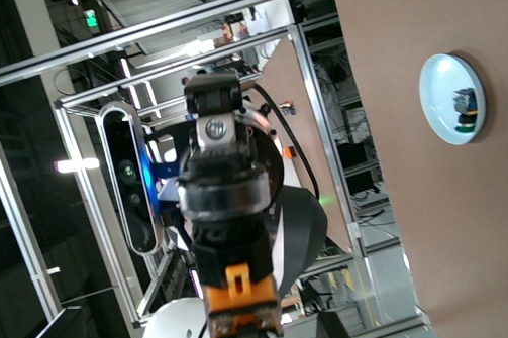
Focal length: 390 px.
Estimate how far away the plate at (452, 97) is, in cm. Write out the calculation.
Actual size ~ 17.6 cm
Opposite edges: (452, 55), (452, 143)
Size in the image = 143 - 55 = 88 px
Distance from the camera = focal length * actual size / size in the image = 390 * 17.6 / 88 = 78.0 cm
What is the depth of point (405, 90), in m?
0.954
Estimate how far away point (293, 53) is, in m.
1.903
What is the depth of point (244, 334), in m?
0.150
